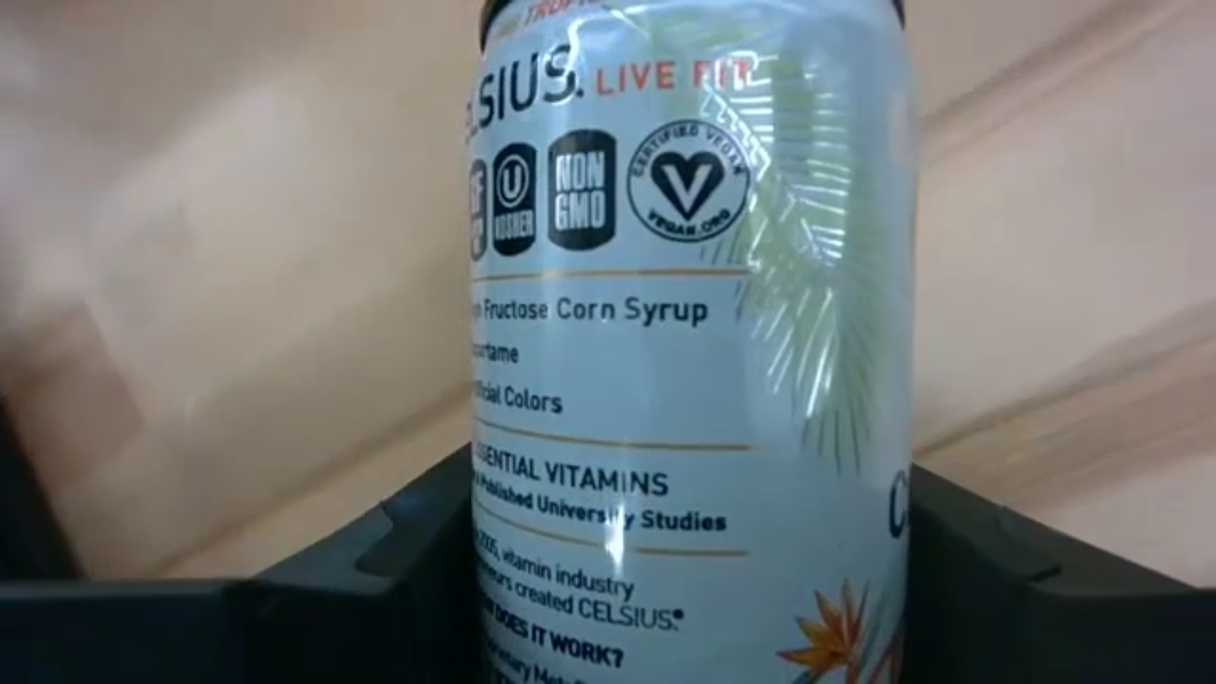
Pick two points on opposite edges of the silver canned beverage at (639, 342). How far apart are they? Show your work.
Actual span ≈ 4.9 cm
Opposite edges: (474, 342), (909, 342)
Apparent span = 909 - 474 = 435 px
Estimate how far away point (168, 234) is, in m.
0.148
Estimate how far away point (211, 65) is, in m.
0.145
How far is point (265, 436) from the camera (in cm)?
14.5
